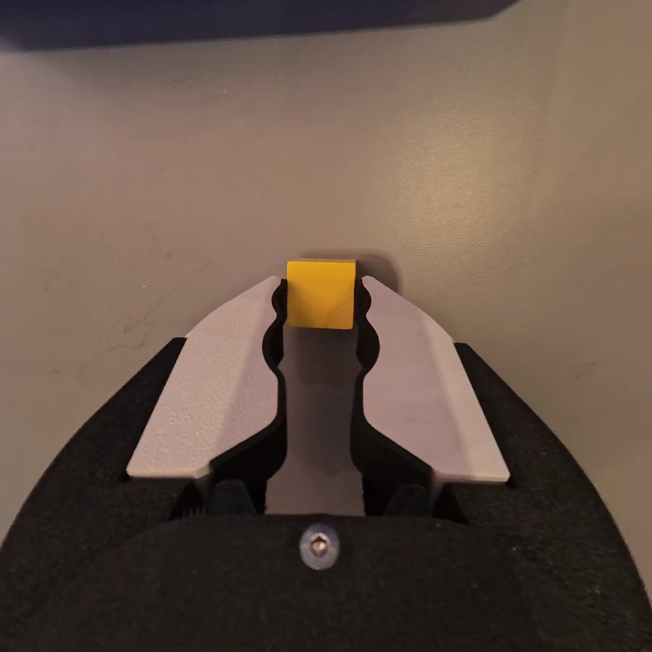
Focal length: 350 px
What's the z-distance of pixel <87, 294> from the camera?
17.6cm
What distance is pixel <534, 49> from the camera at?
11.9cm
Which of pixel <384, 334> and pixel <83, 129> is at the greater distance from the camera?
pixel <83, 129>
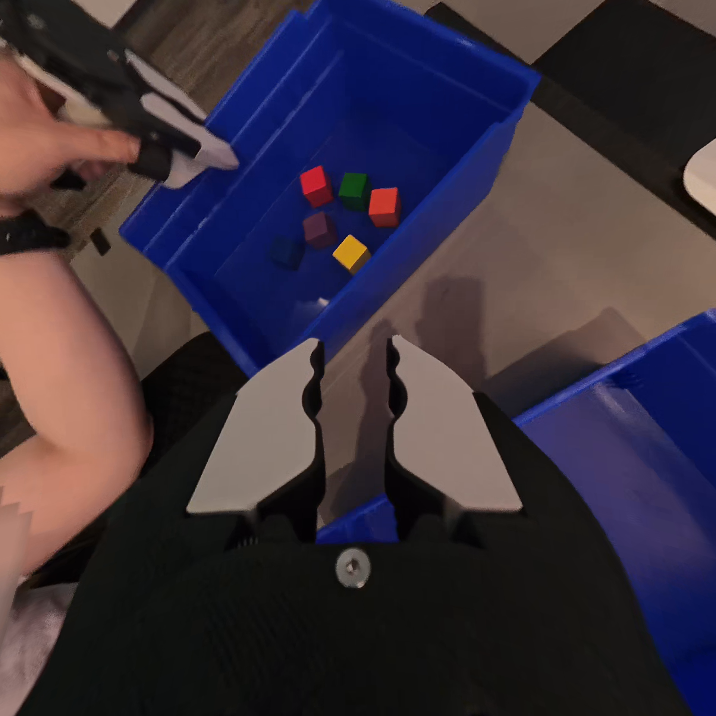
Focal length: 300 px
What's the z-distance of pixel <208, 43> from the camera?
151.9cm
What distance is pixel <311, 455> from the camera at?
7.5cm
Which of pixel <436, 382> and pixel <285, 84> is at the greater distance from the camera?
pixel <285, 84>
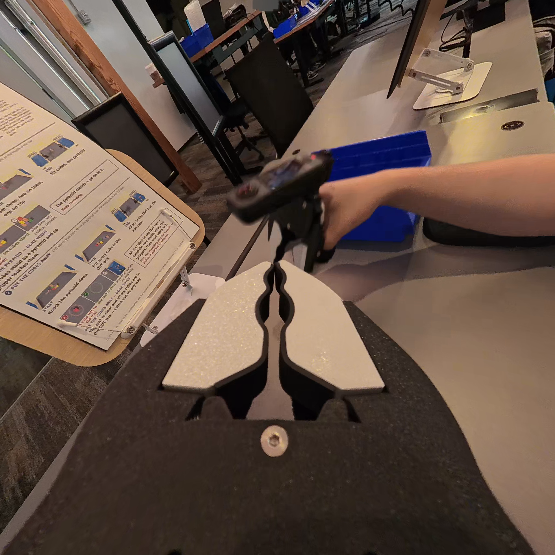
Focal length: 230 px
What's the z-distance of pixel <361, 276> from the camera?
43.2cm
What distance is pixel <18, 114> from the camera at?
37.0cm
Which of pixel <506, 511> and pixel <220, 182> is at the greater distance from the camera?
pixel <220, 182>
